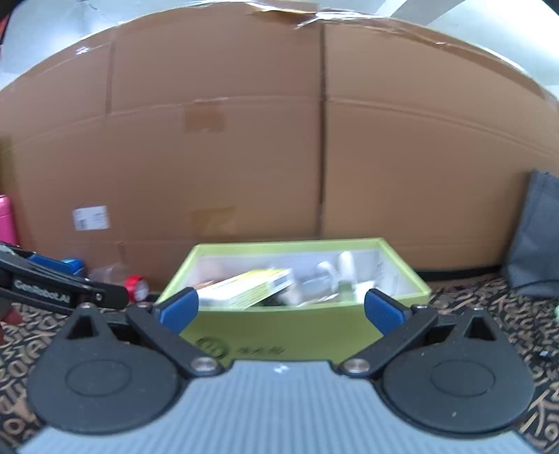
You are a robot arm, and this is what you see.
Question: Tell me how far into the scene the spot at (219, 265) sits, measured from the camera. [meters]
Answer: approximately 0.387 m

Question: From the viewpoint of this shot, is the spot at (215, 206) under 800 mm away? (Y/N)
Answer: Y

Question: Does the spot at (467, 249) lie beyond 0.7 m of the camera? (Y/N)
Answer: N

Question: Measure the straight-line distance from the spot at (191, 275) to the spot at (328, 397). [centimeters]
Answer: approximately 30.9 cm

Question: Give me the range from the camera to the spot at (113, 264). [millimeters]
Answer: approximately 397 mm

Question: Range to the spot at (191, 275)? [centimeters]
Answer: approximately 32.6 cm

